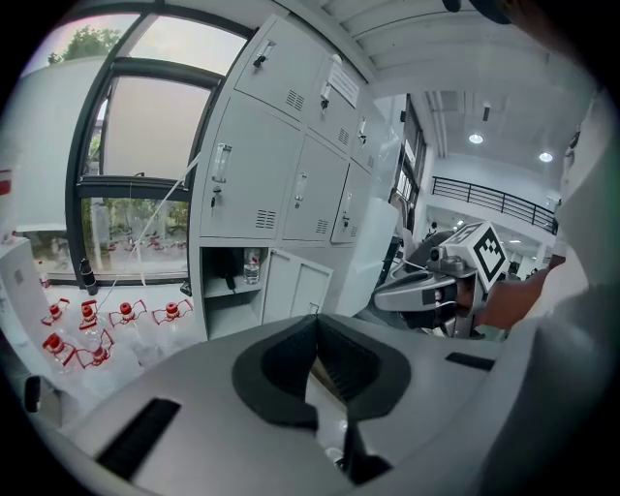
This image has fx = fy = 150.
Checking: how far is the bottle near (253, 265) from my camera right now in centimetres? Answer: about 61.8 centimetres
depth check: the point at (354, 293) vs the point at (199, 275), which is farther Answer: the point at (354, 293)
I'd like to know how much farther the point at (437, 157) is than the point at (364, 234) from where the camera is. Report lengths in centimetres. Answer: about 331.2 centimetres
Is the point at (271, 294) in excess of 28 centimetres from the lens? (yes/no) Answer: yes
Depth reading at the point at (278, 278) in centimetres? Answer: about 57.2 centimetres
The point at (224, 205): less than 100 centimetres from camera? (yes/no) Answer: yes
